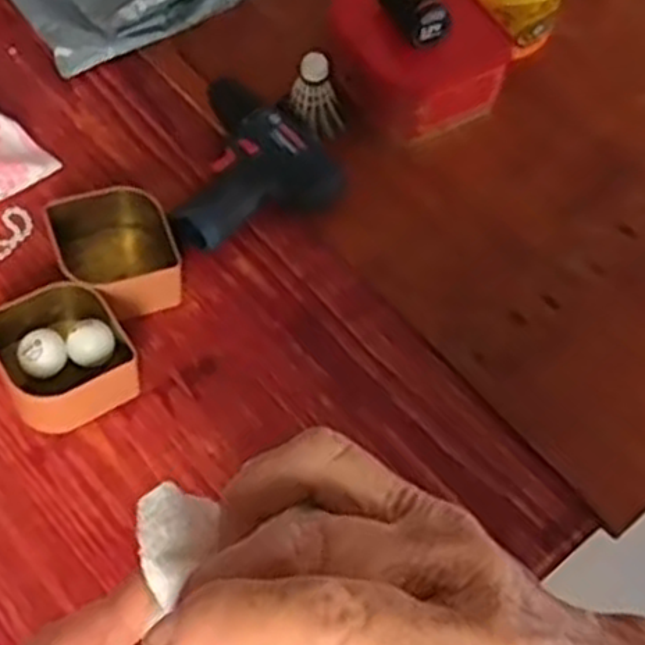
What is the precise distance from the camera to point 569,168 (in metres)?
0.959

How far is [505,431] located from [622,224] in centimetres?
24.8

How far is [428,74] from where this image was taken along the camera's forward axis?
3.085 ft

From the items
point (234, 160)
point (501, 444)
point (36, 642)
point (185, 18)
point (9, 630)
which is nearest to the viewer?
point (36, 642)

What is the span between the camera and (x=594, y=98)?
1.004 metres

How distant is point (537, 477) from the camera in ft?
2.683

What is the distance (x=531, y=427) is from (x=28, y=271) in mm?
452

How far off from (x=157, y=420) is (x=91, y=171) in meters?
0.260

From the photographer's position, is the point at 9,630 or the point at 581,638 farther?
the point at 9,630

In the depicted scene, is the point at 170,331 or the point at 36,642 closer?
the point at 36,642

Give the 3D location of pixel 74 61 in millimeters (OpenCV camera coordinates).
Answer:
(-249, -261, 971)

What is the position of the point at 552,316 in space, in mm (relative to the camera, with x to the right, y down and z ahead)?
(199, -6, 884)

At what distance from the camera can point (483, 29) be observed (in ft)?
3.093

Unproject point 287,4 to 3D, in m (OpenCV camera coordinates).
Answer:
(-0.039, -0.348, 1.071)

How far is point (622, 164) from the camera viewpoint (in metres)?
0.977

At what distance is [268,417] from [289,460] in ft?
1.872

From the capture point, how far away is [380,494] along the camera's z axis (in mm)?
262

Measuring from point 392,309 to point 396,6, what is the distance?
271 millimetres

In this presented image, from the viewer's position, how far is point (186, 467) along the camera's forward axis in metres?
0.800

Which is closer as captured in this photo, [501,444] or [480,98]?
[501,444]

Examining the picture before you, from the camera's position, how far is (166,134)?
0.952m

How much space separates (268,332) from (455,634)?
2.121ft

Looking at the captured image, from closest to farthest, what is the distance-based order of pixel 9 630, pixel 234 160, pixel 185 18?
pixel 9 630
pixel 234 160
pixel 185 18
